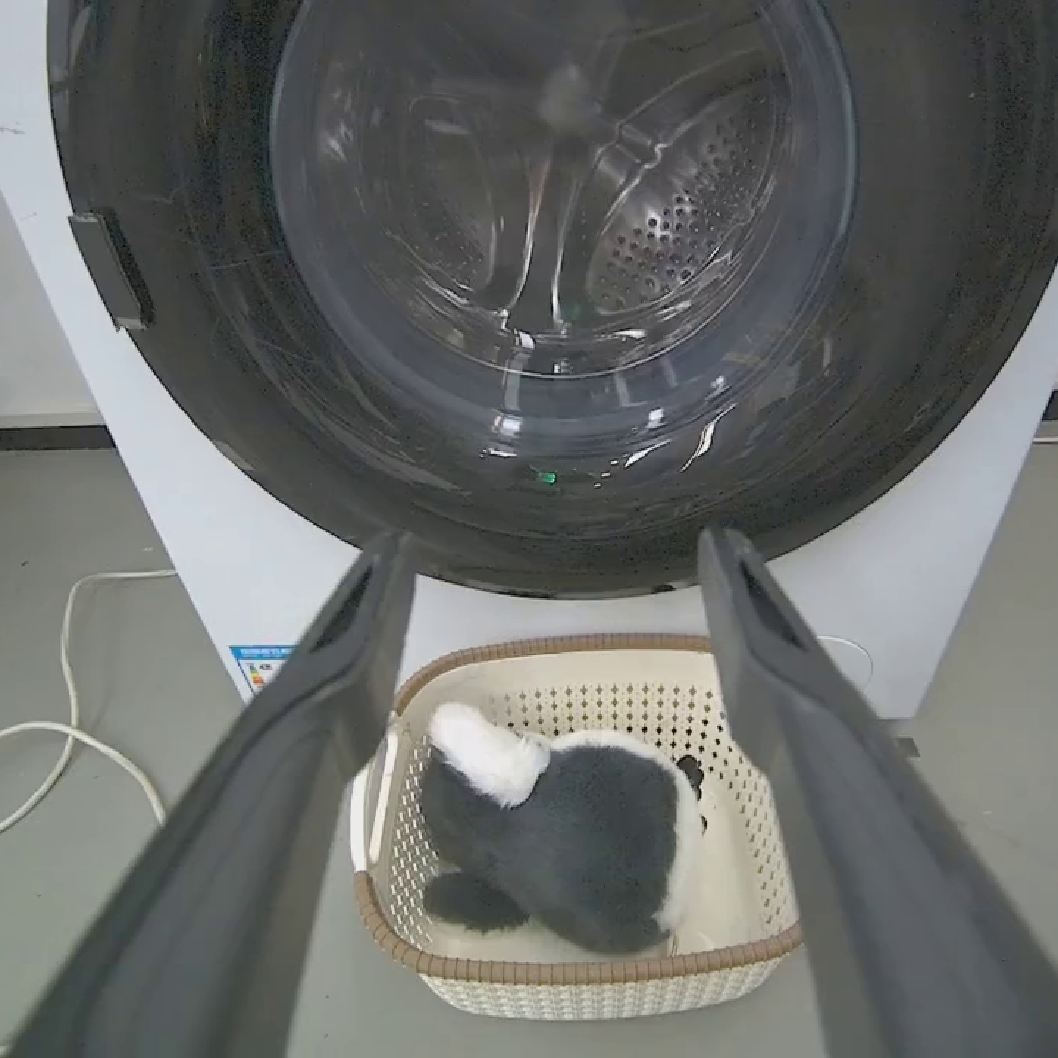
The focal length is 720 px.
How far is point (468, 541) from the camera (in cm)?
46.4
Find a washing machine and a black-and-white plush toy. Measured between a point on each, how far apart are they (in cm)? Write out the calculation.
Washing machine: pixel (545, 281), depth ~ 44.2 cm
Black-and-white plush toy: pixel (565, 825), depth ~ 48.3 cm
Offset in the image plane ~ 35.4 cm
Depth offset = 48.3 - 44.2 = 4.1 cm
Total distance = sqrt(offset in the image plane**2 + depth offset**2) = sqrt(35.4**2 + 4.1**2) = 35.6 cm
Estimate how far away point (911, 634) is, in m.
0.567
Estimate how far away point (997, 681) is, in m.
0.699
